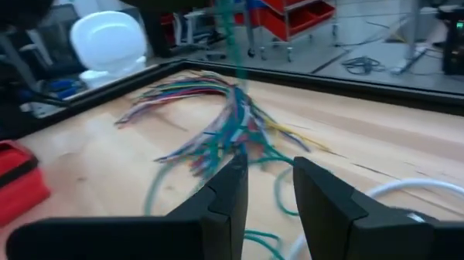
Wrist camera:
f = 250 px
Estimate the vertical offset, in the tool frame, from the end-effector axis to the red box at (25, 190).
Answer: Down by 0.105 m.
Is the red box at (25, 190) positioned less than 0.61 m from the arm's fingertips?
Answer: Yes.
